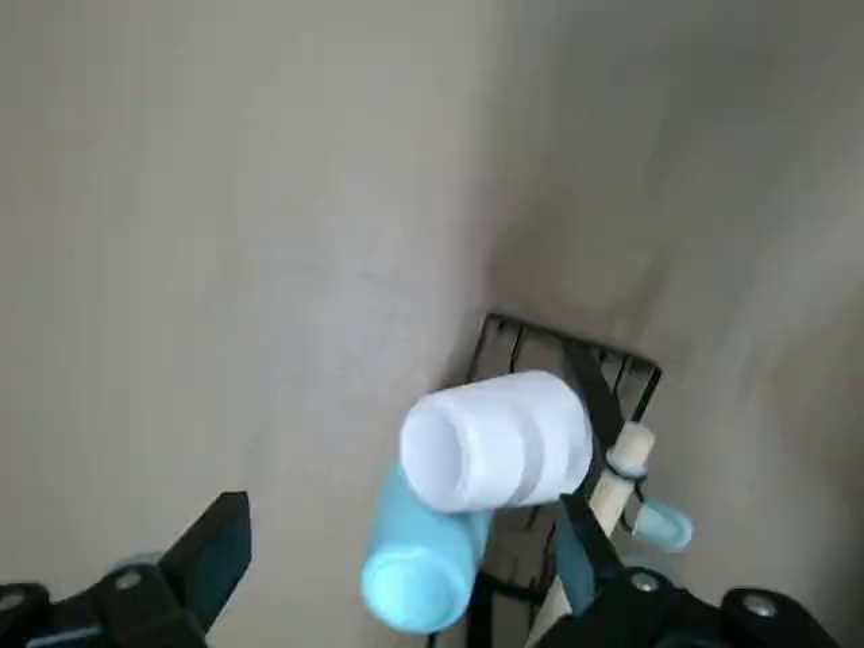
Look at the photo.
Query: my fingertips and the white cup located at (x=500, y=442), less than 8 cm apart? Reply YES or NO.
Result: NO
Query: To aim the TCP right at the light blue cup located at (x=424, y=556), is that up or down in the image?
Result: down
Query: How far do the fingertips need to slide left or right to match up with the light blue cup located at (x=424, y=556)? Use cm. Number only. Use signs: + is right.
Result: 0.2
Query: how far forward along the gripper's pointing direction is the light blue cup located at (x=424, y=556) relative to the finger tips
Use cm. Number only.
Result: 9.0
